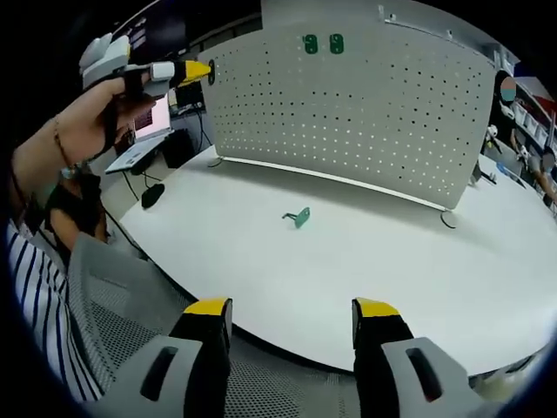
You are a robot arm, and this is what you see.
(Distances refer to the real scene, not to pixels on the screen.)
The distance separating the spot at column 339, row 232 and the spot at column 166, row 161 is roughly 305 centimeters.
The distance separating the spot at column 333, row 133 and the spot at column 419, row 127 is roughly 19 centimeters.
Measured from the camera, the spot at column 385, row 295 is 22 centimeters away.
